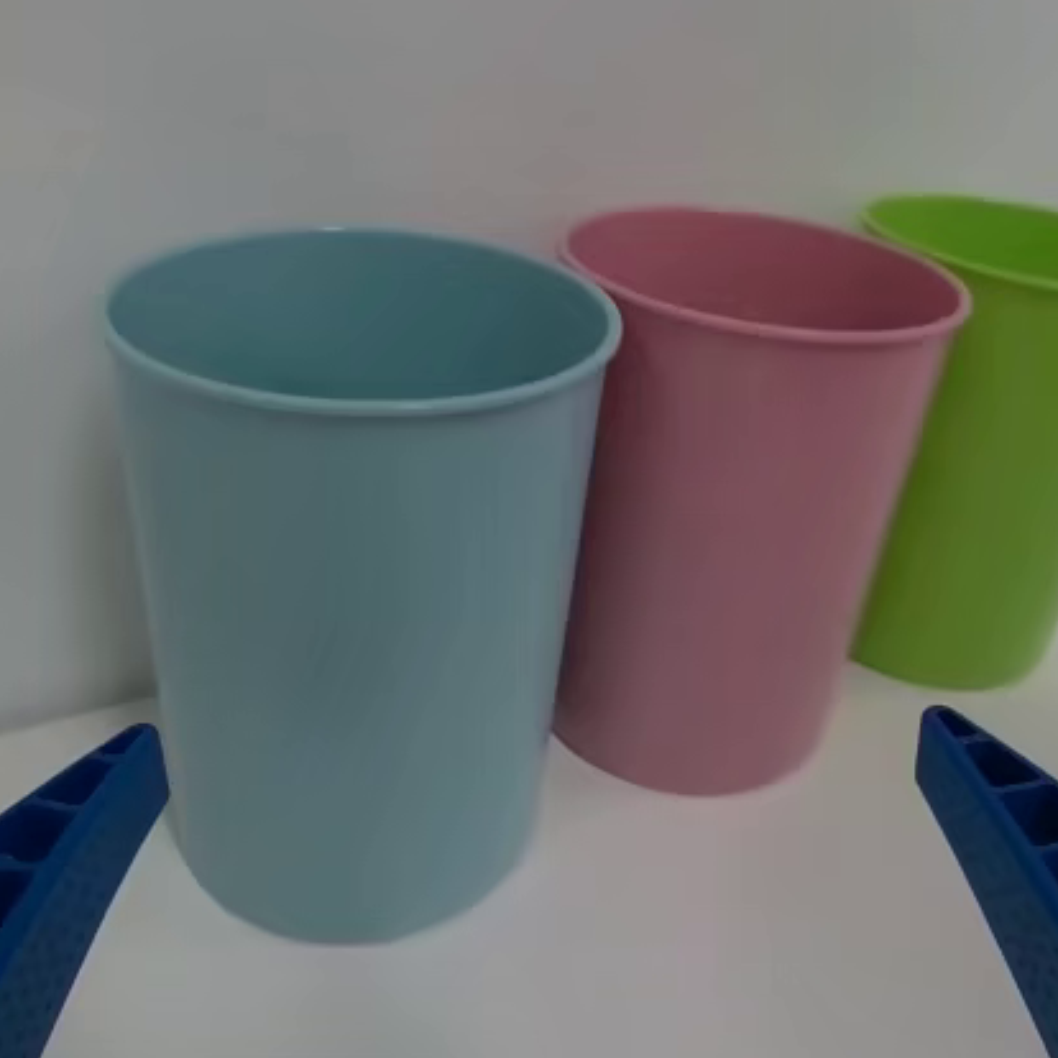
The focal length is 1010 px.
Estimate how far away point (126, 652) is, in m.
0.453
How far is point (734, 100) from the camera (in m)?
0.473
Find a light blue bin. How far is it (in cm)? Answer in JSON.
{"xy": [356, 522], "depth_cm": 27.6}
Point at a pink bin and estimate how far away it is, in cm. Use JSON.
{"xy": [757, 433], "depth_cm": 35.7}
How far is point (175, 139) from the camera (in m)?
0.364
